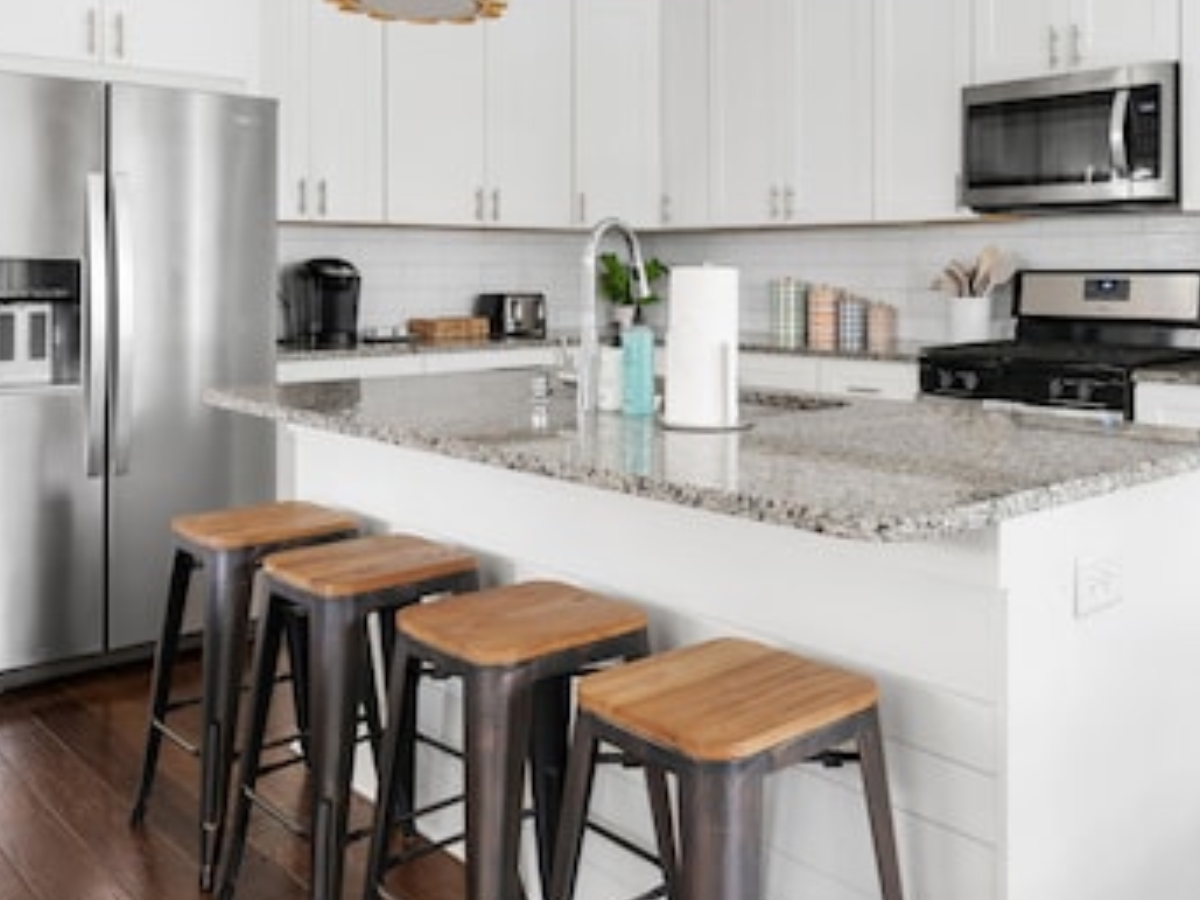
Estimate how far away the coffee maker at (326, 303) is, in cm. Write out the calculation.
Edges: (321, 256), (321, 350)
Actual size ≈ 35.8 cm
Size in pixels = 350 - 256 = 94 px
Focal length ≈ 1270 px
Distance from the camera = focal length × actual size / size in pixels = 1270 × 35.8 / 94 = 483.7 cm
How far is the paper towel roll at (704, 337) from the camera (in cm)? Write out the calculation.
Edges: (701, 264), (700, 431)
Actual size ≈ 28.8 cm
Size in pixels = √((701 - 700)² + (431 - 264)²) = 167 px
Distance from the camera = focal length × actual size / size in pixels = 1270 × 28.8 / 167 = 219.0 cm
